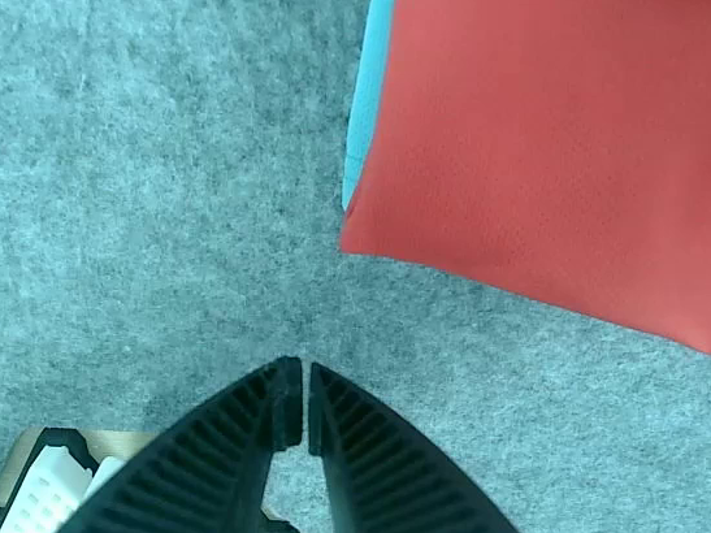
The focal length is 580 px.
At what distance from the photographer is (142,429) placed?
251mm

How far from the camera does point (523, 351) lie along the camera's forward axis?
23.1 cm

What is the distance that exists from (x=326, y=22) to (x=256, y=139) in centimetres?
4.3

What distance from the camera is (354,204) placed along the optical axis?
0.467ft

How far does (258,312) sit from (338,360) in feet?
0.124

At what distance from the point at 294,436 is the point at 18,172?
14.8cm

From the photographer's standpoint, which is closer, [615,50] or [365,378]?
[615,50]

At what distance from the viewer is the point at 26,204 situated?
208 millimetres

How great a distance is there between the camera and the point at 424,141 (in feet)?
0.433

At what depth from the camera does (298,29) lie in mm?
183

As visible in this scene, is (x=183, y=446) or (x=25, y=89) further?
(x=25, y=89)

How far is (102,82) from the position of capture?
19.1cm

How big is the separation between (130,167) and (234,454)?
135 millimetres

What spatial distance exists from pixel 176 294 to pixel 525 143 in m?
0.145

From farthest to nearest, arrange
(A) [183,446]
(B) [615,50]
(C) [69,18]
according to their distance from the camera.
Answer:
1. (C) [69,18]
2. (B) [615,50]
3. (A) [183,446]

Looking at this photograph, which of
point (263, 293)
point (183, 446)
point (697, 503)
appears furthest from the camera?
point (697, 503)

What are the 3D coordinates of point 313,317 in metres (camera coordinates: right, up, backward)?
(-0.016, -0.020, -0.226)

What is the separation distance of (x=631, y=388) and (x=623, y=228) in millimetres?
126

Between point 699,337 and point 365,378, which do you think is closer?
point 699,337

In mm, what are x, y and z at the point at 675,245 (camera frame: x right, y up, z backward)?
(74, 5, -137)

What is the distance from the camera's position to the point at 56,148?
0.200 metres

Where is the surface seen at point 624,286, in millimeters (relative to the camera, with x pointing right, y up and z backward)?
(65, -5, -142)

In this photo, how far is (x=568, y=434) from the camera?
9.75 inches
